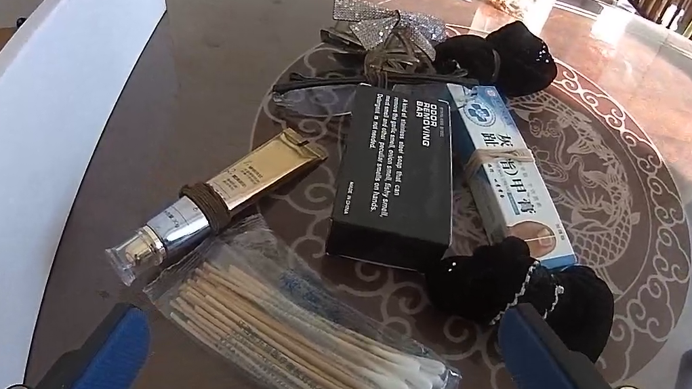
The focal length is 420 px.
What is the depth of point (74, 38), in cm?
19.7
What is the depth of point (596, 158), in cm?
28.8
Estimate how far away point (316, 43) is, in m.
0.33
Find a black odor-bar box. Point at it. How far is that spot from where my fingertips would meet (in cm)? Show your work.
Where the fingertips would meet: pixel (320, 296), depth ≈ 13.1 cm
Black odor-bar box: pixel (393, 186), depth ≈ 20.5 cm
Forward = object depth - fingertip depth = 20.5 - 13.1 = 7.4 cm
Right of the fingertips ≈ 3.6 cm
Down from the fingertips ≈ -3.5 cm
Total distance = √(forward² + right² + down²) = √(7.4² + 3.6² + (-3.5)²) = 8.9 cm
